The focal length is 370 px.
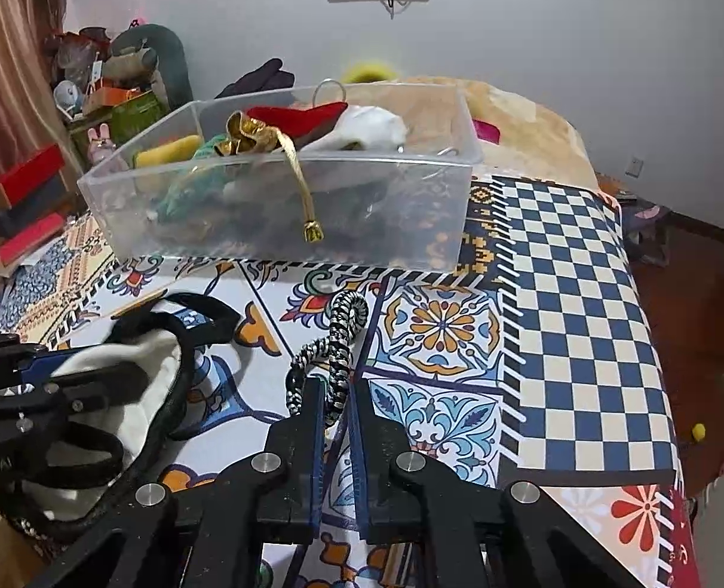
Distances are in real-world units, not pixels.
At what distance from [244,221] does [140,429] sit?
0.129 m

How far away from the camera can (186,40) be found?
1353 millimetres

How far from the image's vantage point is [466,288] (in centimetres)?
20.3

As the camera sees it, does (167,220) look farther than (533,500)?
Yes

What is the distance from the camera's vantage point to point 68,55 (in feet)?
3.853

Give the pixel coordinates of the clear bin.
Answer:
(282, 204)

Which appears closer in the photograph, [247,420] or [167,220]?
[247,420]

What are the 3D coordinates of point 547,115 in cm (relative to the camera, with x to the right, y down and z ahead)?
(44.4, -41.7, 71.8)

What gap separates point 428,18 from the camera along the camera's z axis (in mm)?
1180

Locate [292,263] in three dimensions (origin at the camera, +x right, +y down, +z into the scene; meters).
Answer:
(-0.043, -0.019, 0.226)

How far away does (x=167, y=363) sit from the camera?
15.0cm

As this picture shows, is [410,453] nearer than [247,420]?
Yes

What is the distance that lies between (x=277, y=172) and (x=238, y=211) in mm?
40

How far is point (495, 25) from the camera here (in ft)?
3.722

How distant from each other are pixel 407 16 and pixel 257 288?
1.517m

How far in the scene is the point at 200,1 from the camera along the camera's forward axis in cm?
120.5

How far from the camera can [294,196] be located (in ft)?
0.612

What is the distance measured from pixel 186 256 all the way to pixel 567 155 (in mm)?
752
